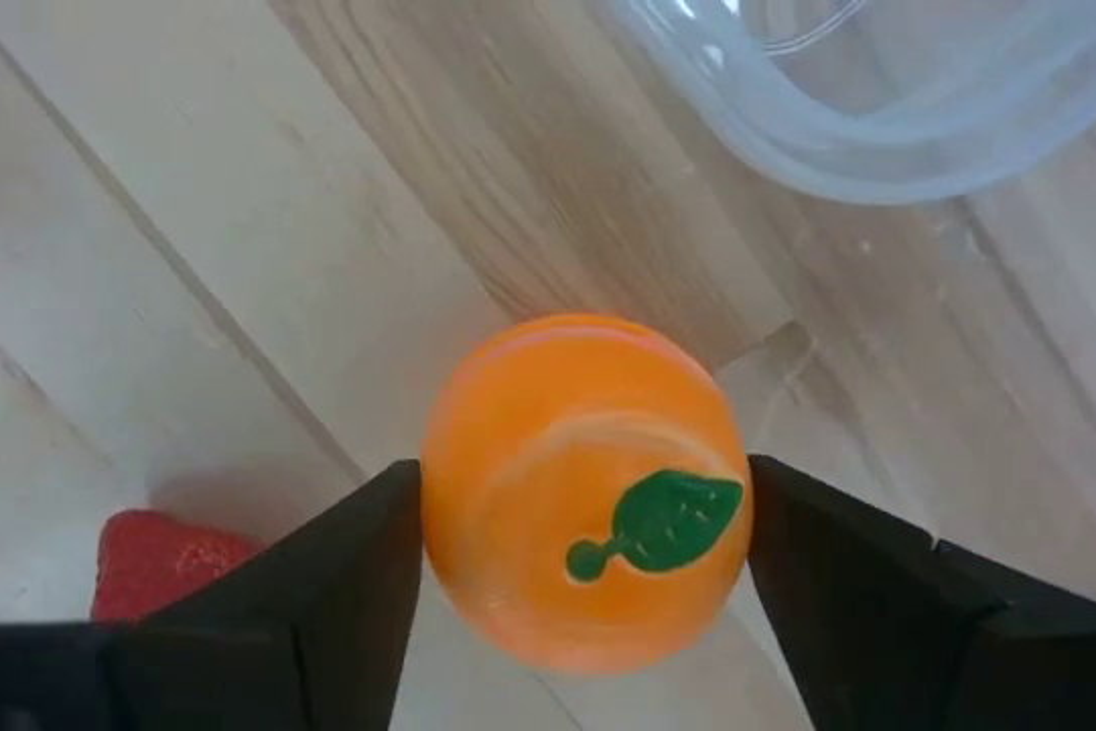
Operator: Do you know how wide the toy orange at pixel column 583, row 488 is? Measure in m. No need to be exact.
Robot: 0.05 m.
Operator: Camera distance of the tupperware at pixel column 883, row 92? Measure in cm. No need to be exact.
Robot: 11 cm.
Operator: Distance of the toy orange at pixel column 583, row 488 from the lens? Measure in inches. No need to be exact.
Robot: 3 in.
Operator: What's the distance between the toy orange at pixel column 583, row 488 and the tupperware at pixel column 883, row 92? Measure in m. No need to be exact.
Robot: 0.09 m.
